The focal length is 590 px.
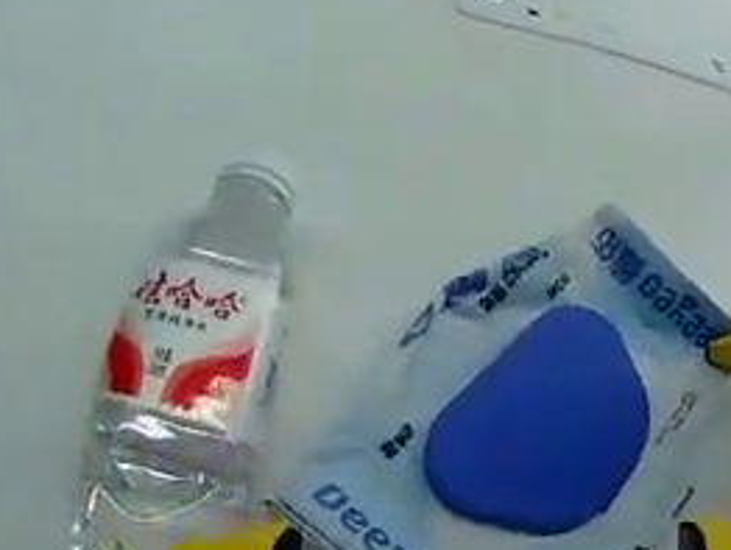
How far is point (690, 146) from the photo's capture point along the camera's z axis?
359 mm

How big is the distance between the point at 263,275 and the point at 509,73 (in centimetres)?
24.6

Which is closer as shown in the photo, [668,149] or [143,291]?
[143,291]

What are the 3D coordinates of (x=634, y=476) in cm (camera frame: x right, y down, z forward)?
(11.0, 8.6, 21.7)

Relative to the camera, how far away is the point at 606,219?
0.267 metres

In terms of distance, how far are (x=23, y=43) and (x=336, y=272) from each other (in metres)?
0.246

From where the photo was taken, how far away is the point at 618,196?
0.312 m

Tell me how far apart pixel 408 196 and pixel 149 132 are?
133 mm

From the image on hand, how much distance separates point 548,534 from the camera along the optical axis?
0.637ft

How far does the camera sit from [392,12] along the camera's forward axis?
1.209ft

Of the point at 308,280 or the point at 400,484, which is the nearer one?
the point at 400,484

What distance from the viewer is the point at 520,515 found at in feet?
0.628

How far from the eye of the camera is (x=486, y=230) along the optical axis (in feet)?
0.910

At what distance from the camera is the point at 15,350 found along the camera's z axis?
20.1 cm

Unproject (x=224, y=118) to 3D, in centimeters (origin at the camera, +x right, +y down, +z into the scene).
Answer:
(-7.3, -7.7, 28.5)

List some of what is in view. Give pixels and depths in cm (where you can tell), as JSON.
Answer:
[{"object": "clear water bottle", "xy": [174, 389]}, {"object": "blue-and-white plastic bag", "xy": [531, 431], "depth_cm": 21.0}]

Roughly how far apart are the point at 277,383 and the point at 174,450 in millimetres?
74

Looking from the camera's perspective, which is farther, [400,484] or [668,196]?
[668,196]
